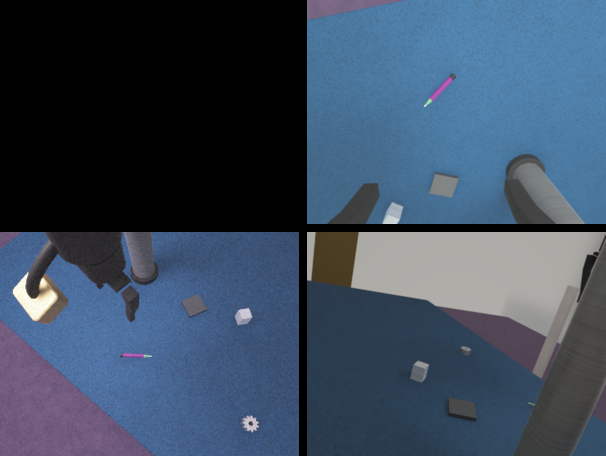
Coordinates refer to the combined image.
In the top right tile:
Distance, the tile @ (x=443, y=184) to the pen @ (x=441, y=88) in mm? Roughly is fine. 231 mm
From where this photo was taken, how far away is the block @ (x=393, y=214) in mm? Roughly is fine. 424 mm
Compared with the tile @ (x=443, y=184), is the spot at (x=590, y=11) farther from the camera? no
Which one's nearer, the spot at (x=492, y=141) or the pen @ (x=441, y=88)? the pen @ (x=441, y=88)
Camera-to-spot at (x=565, y=14) range in mm? Roughly is fine. 337 mm
What depth does the camera see the spot at (x=414, y=176) at in mm? Roughly is fine. 431 mm
